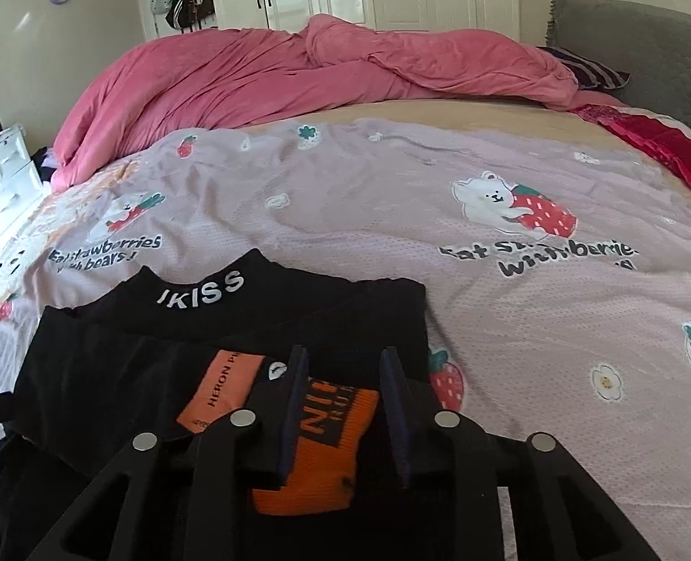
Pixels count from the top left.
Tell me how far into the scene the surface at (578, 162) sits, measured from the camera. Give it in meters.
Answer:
Roughly 0.449 meters.
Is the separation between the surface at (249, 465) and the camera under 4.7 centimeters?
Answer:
no
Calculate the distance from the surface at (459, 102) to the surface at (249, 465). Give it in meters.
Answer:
The distance is about 1.022 meters.
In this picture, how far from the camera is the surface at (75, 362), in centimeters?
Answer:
21.3 centimeters.
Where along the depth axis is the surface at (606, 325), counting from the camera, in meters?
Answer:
The depth is 0.209 meters.
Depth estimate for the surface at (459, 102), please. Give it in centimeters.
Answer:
82.7 centimeters, roughly.
